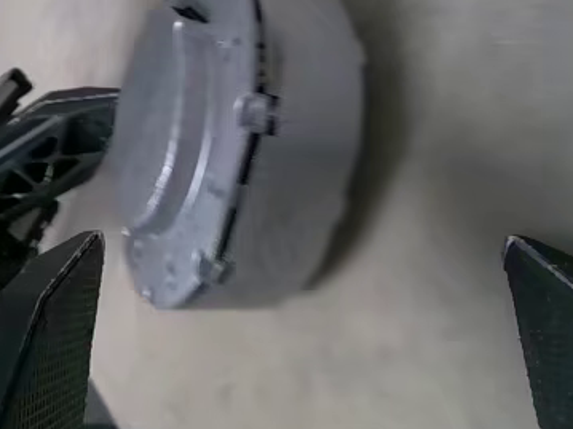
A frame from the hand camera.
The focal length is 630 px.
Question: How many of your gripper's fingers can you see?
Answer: I can see two gripper fingers.

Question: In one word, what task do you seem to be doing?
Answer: Grasping

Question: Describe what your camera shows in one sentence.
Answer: A grey, rounded metallic-looking part with bolts along its rim rests on a pale, blurry surface, with a black structure to its left and dark textured gripper fingers at the lower edges.

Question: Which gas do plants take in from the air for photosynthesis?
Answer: Carbon dioxide

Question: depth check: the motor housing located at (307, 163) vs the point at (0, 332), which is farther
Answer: motor housing located at (307, 163)

